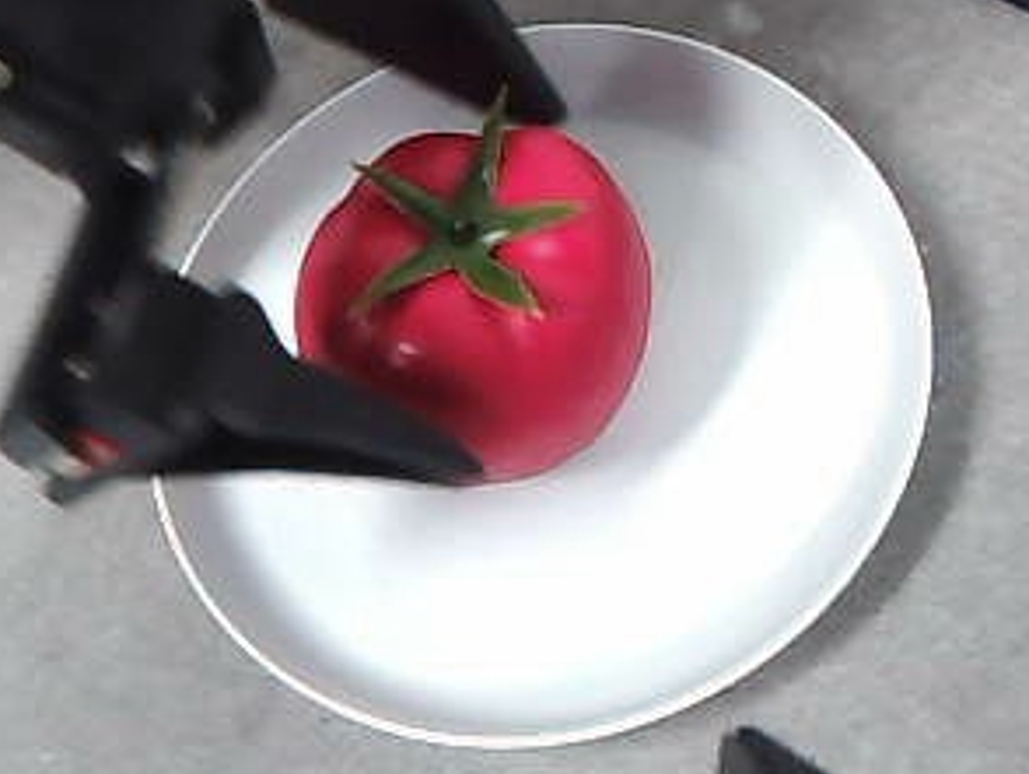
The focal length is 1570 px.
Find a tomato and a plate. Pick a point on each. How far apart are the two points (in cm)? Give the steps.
Tomato: at (474, 309), depth: about 32.4 cm
Plate: at (747, 520), depth: about 35.1 cm
Offset across the image: about 7.8 cm
Depth offset = 35.1 - 32.4 = 2.7 cm
Distance = sqrt(offset across the image^2 + depth offset^2) = sqrt(7.8^2 + 2.7^2) = 8.3 cm
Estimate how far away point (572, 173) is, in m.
0.332
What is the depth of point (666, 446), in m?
0.365
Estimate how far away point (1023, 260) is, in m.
0.356
